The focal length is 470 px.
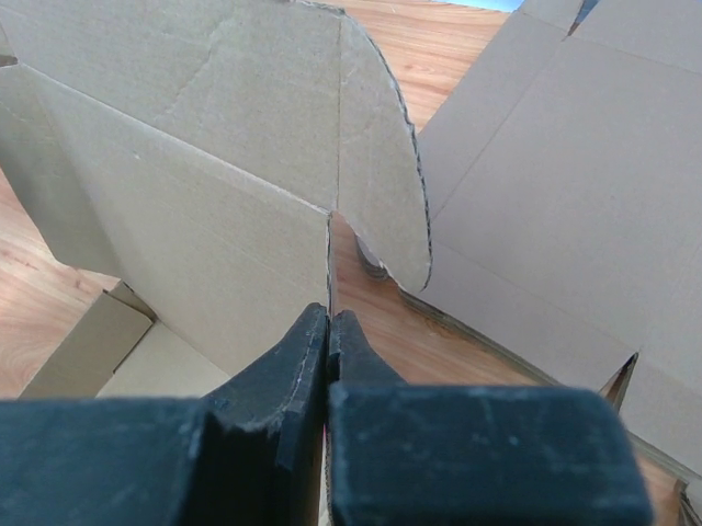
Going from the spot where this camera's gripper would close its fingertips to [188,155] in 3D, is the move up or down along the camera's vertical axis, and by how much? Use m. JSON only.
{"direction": "up", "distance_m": 0.060}

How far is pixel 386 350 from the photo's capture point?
1.252ft

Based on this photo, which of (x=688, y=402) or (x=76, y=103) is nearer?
(x=76, y=103)

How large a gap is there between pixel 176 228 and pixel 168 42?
4.22 inches

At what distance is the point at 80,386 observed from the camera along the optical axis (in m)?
0.406

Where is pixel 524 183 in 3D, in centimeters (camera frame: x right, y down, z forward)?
(14.7, -6.7, 39.7)

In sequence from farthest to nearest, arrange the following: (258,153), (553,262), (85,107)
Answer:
(553,262) → (85,107) → (258,153)

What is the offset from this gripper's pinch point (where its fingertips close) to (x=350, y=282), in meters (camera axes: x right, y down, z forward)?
(0.006, 0.000, 0.263)

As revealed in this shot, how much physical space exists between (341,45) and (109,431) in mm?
107

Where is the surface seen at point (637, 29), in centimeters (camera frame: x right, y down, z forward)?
(25.9, -21.1, 41.9)

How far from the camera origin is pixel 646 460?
1.028ft

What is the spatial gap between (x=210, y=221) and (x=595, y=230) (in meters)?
0.301

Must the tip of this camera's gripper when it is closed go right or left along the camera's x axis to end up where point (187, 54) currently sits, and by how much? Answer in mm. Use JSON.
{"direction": "left", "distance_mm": 47}

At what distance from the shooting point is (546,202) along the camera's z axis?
386mm

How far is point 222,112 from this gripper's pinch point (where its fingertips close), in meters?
0.077

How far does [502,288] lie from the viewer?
14.35 inches

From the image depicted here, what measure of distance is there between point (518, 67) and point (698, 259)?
0.226 meters

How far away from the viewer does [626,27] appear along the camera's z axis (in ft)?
1.388

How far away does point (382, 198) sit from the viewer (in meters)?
0.129

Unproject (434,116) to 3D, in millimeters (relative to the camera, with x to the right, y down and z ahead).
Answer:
(79, -138, 441)

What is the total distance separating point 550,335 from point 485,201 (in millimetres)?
126

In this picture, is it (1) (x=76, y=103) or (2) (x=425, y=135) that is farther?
(2) (x=425, y=135)

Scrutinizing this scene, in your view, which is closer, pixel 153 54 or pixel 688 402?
pixel 153 54

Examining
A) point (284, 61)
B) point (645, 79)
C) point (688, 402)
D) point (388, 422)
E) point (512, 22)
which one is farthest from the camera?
point (512, 22)

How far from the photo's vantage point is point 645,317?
0.337 meters

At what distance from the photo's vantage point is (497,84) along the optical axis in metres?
0.437

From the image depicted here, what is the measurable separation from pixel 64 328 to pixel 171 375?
0.445ft
